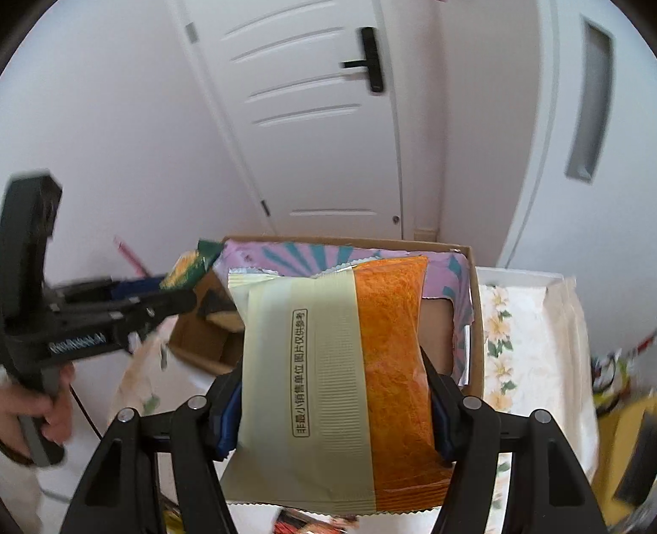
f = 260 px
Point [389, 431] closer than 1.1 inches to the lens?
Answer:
Nope
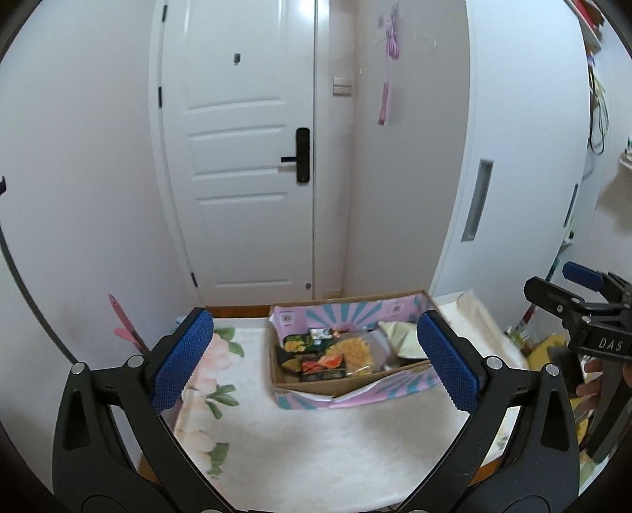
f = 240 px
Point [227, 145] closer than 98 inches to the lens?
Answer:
Yep
